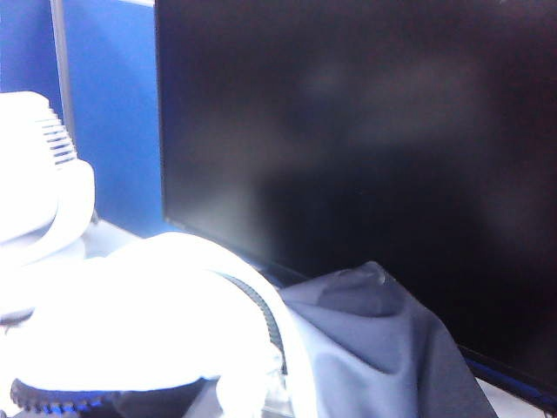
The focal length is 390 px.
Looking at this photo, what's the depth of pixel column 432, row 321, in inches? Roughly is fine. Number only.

16

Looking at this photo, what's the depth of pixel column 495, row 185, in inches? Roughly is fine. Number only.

13

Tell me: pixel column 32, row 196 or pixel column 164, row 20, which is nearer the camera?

pixel column 164, row 20

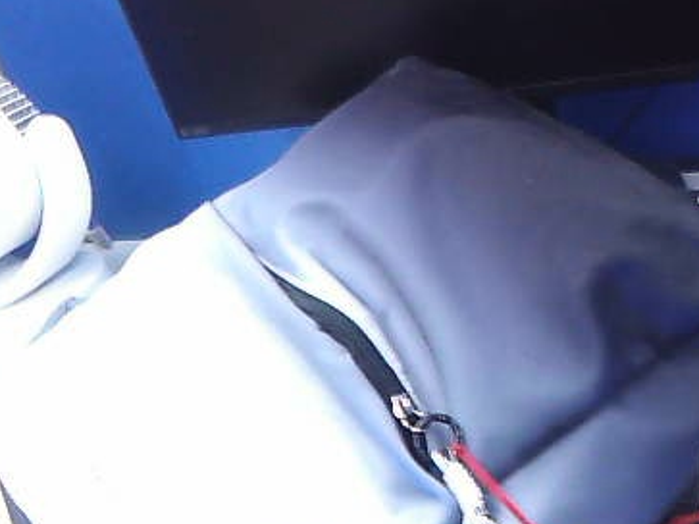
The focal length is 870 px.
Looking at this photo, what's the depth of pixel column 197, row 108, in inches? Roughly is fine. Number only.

32

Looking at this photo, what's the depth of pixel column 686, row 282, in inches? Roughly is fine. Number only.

16

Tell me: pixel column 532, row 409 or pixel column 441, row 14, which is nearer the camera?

pixel column 532, row 409

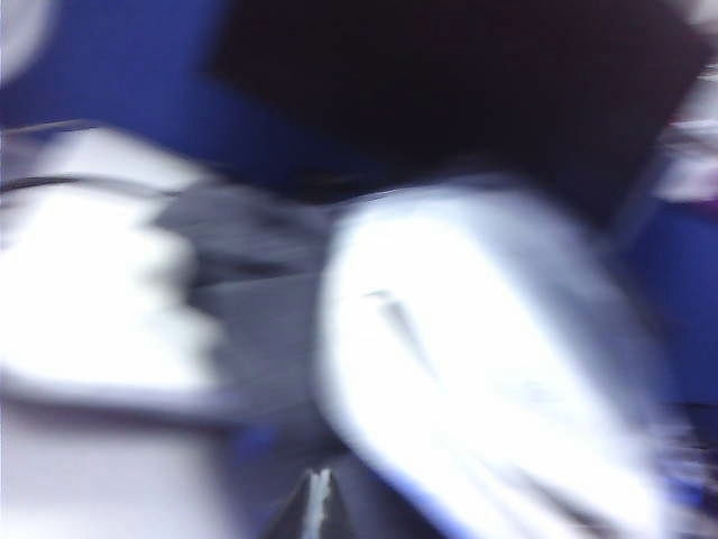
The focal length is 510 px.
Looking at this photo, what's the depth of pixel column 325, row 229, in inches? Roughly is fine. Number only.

14

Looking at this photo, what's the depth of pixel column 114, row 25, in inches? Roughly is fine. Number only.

23

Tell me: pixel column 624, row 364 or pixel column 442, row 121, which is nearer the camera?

pixel column 624, row 364

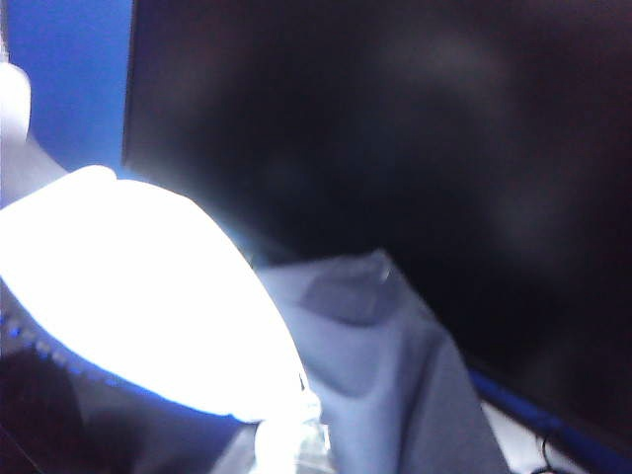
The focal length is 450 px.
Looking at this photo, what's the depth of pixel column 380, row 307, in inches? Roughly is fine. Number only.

15

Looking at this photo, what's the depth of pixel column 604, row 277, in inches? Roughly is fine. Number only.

12

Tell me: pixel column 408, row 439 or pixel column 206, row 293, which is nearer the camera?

pixel column 206, row 293

